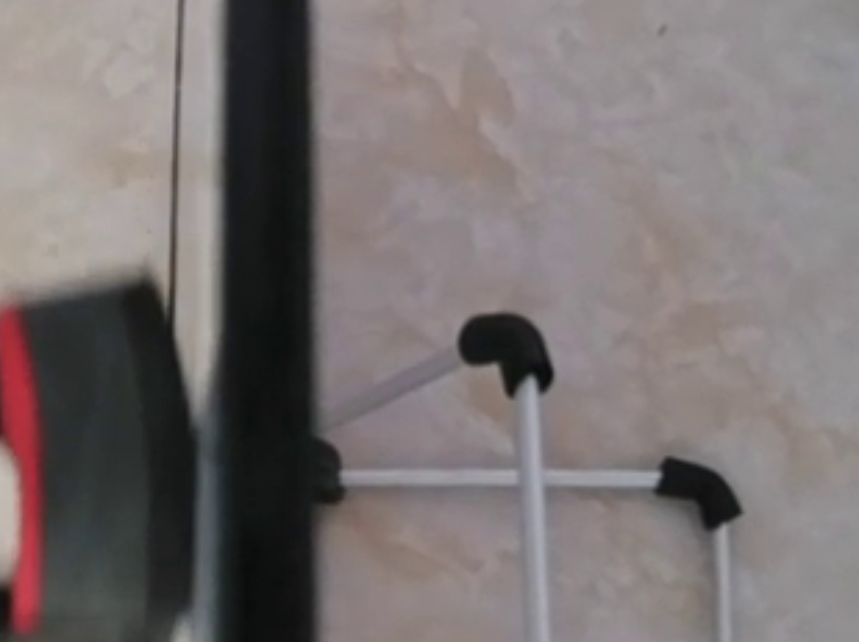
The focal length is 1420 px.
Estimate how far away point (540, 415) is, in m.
0.39
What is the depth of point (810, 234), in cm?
40.0
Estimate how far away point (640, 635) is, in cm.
36.9
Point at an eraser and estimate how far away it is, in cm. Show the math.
Location: (93, 484)
Edge pixels: (19, 490), (194, 478)
Size in the image = √((194 - 19)² + (490 - 478)²) = 175 px
Actual size ≈ 1.8 cm
Depth = focal length × actual size / size in the image = 1420 × 1.8 / 175 = 14.6 cm
